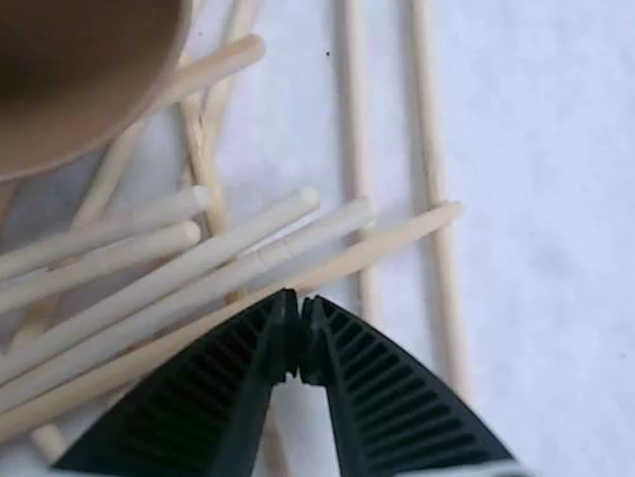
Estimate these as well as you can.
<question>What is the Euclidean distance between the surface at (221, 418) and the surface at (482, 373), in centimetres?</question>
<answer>I'd say 7.1 centimetres.</answer>
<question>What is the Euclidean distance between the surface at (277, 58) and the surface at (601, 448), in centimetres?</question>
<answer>I'd say 12.5 centimetres.</answer>
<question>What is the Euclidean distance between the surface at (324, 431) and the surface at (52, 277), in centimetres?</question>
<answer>I'd say 7.3 centimetres.</answer>
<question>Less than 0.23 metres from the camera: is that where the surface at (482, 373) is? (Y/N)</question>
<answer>Y</answer>
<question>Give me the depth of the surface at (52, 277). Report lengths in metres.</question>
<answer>Depth: 0.136 metres.</answer>
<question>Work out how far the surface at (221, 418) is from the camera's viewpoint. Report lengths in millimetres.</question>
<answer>Looks like 95 millimetres.</answer>
